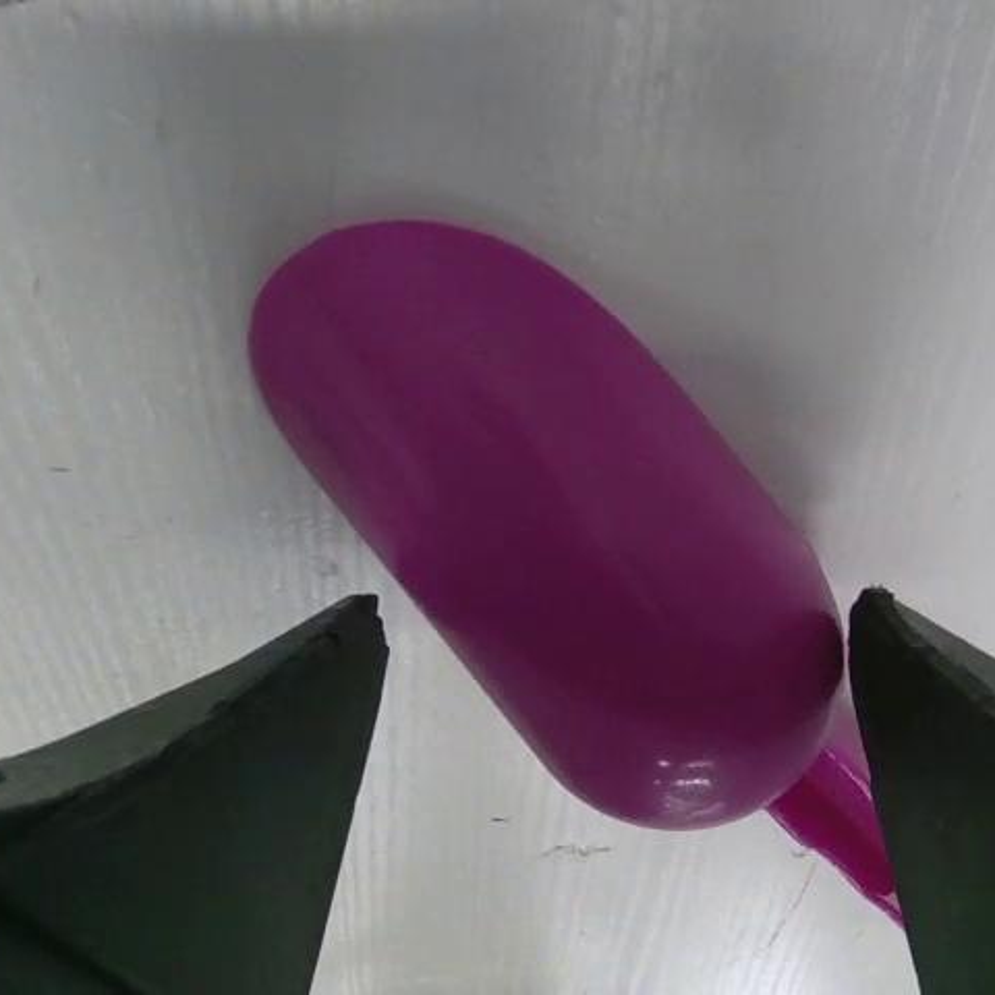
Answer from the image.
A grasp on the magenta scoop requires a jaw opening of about 1.9 in.
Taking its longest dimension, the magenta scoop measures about 4.1 in.
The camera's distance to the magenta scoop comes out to 4.6 in.
